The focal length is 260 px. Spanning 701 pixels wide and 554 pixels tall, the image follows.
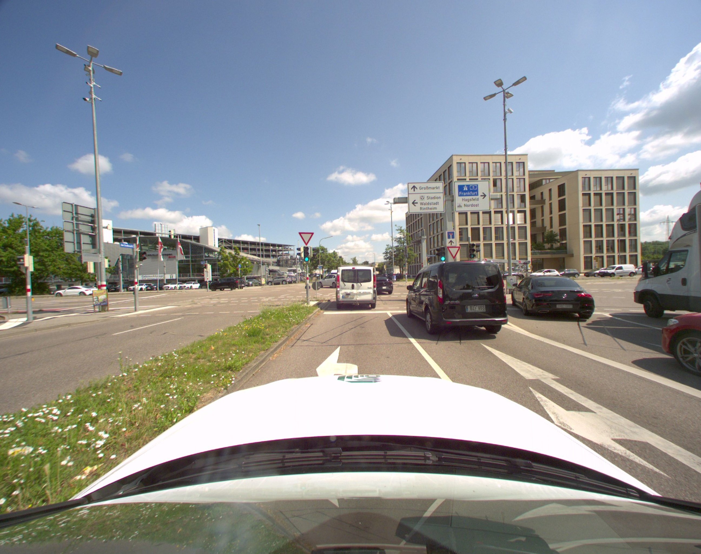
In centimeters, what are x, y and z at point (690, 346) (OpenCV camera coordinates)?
(499, 105, 390)

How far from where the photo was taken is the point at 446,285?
604 cm

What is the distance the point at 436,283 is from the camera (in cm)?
623

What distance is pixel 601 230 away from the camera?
59.1 metres

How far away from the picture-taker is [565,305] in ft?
26.2

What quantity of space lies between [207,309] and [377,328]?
34.5ft

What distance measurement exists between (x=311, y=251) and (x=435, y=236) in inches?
1286

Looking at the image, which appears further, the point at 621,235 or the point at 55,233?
the point at 621,235

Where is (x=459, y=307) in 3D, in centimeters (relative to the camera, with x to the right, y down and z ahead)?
(231, 71, 586)

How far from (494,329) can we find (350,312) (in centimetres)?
564

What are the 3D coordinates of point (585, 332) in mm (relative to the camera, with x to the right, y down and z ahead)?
(5722, 1402, 6517)

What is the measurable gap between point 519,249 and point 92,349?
66.8 metres

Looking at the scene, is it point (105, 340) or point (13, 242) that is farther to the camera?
point (13, 242)

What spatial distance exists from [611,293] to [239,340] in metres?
21.1

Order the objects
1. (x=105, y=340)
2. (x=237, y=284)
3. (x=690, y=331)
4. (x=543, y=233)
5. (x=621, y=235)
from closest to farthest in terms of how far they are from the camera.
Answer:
(x=690, y=331) → (x=105, y=340) → (x=237, y=284) → (x=621, y=235) → (x=543, y=233)

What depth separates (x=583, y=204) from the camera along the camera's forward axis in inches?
2297

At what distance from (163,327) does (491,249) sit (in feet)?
200

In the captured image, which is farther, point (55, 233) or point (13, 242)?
point (55, 233)

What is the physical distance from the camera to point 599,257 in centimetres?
5574

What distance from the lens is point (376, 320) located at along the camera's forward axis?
8761 millimetres

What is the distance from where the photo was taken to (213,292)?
28.3m

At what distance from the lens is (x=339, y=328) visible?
744 cm

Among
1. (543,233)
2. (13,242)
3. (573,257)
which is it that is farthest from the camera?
(543,233)
